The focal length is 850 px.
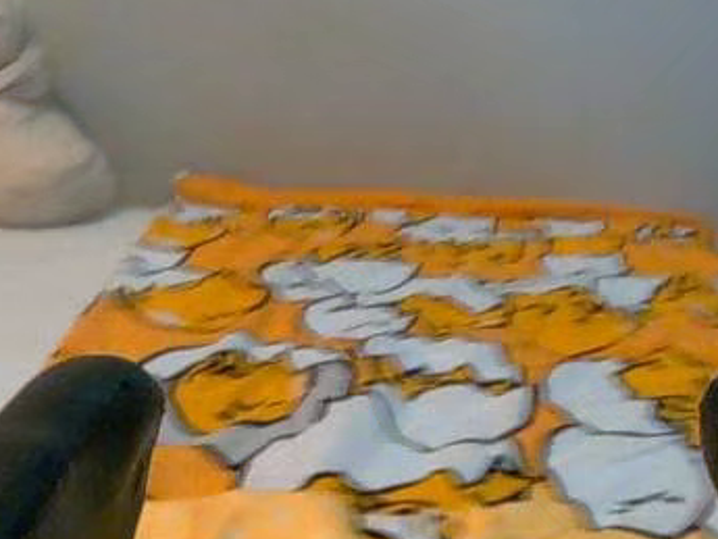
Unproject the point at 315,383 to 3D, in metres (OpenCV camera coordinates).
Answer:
(-0.031, 0.084, 0.608)

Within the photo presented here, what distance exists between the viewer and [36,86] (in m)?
1.076

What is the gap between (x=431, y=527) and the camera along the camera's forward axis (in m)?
0.410

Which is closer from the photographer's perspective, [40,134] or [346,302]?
[346,302]

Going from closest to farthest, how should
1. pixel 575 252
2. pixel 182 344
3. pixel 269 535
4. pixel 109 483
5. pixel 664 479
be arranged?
pixel 109 483 < pixel 269 535 < pixel 664 479 < pixel 182 344 < pixel 575 252

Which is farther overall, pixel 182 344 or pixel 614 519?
pixel 182 344

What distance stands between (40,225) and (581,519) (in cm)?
78.5

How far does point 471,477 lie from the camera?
49.3cm

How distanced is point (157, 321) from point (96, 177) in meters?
0.398

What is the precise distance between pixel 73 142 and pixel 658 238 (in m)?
0.729

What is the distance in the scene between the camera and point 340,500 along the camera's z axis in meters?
0.432

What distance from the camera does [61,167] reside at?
1022mm

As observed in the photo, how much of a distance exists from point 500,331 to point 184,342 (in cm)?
26.7

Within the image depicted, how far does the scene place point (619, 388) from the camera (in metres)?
0.625

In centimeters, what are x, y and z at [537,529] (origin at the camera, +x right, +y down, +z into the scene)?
(9.5, 13.8, 44.0)

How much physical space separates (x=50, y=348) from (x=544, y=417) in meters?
0.395

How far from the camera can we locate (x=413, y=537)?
15.71 inches

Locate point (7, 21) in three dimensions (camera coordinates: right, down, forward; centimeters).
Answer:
(-41.8, -29.3, 103.7)

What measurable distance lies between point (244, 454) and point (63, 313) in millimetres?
331

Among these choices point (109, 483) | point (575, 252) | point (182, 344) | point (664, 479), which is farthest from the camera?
point (575, 252)

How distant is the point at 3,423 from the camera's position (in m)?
0.080

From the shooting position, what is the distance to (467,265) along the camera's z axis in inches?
36.01

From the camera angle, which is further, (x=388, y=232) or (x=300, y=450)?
(x=388, y=232)
